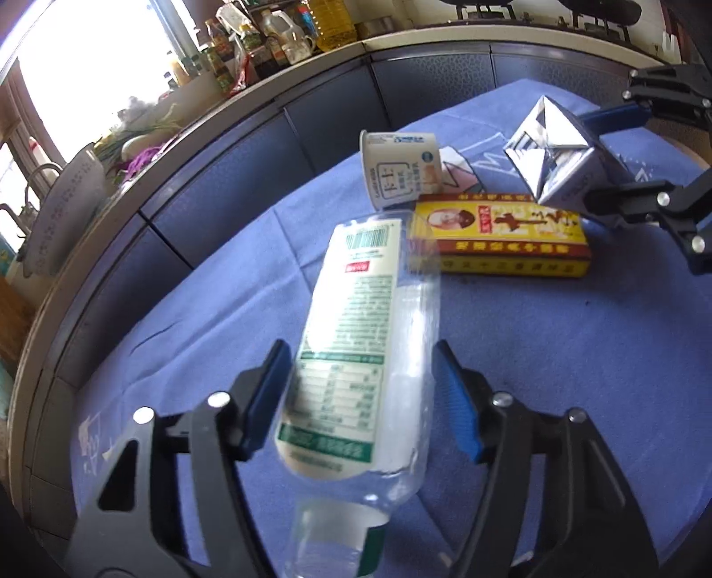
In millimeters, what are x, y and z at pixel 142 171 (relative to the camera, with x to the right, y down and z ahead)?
(-421, -212, 372)

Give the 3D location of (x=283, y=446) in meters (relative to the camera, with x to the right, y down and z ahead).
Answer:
(-0.031, 0.067, 0.093)

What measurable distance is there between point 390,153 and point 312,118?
1.772ft

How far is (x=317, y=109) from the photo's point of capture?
23.41 inches

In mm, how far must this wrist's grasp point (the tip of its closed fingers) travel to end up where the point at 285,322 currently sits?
87

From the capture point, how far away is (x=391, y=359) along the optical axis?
0.100 m

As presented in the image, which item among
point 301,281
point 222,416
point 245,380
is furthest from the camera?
point 301,281

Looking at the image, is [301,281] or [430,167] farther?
[301,281]

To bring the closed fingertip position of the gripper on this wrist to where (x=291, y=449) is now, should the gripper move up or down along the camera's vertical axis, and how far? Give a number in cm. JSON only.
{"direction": "down", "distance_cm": 3.1}

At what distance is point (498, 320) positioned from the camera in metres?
0.149

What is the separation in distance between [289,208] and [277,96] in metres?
0.420

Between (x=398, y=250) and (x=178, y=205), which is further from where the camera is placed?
(x=178, y=205)

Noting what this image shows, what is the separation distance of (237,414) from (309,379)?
3.7 cm

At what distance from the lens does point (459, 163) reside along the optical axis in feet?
0.730

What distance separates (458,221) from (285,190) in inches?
20.64

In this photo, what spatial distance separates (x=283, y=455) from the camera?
3.60 inches

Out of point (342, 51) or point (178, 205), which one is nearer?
point (178, 205)

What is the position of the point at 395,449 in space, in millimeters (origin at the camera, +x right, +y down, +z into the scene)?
(12, 59, 82)

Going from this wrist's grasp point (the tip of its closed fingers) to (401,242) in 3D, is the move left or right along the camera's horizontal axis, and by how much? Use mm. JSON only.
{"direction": "right", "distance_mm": 20}

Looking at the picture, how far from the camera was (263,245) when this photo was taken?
10.39 inches

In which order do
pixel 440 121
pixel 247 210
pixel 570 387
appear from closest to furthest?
pixel 570 387 → pixel 440 121 → pixel 247 210

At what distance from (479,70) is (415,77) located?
199 millimetres

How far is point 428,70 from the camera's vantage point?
1.929ft

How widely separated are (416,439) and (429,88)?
2.801 feet

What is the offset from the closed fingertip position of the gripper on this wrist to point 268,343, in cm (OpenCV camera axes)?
(-6.7, 1.1, 6.0)

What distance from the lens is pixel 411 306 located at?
0.366 ft

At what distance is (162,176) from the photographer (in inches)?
14.53
